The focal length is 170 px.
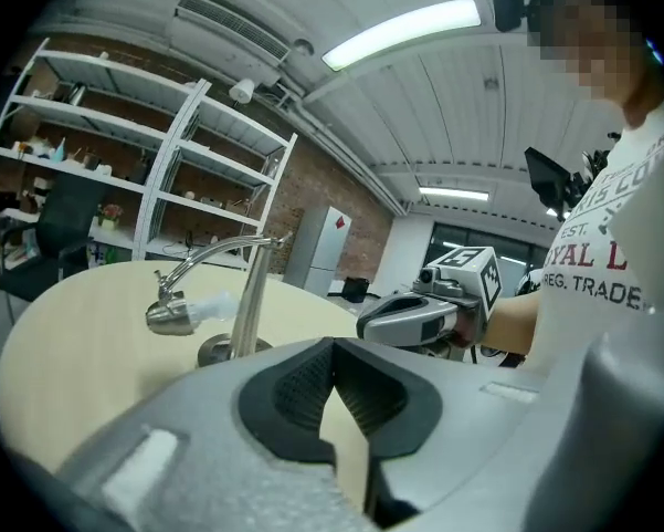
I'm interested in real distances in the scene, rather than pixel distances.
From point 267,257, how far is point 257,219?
202.6 centimetres

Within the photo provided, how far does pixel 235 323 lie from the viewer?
0.230 metres

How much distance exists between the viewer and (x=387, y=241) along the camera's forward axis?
4.501 m

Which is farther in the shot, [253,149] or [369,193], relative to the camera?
[369,193]

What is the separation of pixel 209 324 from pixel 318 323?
0.331m

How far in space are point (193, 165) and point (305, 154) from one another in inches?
58.42

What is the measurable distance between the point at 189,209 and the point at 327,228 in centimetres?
160.1

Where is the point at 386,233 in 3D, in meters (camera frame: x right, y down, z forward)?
(1.458, -0.856, 4.322)

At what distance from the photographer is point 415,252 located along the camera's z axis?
4.033 metres

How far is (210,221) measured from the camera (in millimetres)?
1559

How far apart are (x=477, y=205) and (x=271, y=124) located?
3955 millimetres

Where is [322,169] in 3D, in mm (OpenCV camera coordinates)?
(-154, -1515, 2391)

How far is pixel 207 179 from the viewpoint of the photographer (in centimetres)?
138.8

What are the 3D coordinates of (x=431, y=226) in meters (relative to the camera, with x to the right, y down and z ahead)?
(2.543, -0.995, 3.837)

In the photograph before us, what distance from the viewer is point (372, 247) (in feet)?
13.263

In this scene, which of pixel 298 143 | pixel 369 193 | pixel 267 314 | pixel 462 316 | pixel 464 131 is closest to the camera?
pixel 462 316

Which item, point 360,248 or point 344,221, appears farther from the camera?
point 360,248

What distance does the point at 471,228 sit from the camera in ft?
10.769

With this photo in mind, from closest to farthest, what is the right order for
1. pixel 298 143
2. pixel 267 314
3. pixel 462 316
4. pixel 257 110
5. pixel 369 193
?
1. pixel 462 316
2. pixel 267 314
3. pixel 257 110
4. pixel 298 143
5. pixel 369 193

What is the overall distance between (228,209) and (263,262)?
1.424 meters

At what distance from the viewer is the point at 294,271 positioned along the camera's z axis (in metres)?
2.278

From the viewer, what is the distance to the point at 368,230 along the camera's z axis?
146.15 inches

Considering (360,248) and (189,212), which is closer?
(189,212)
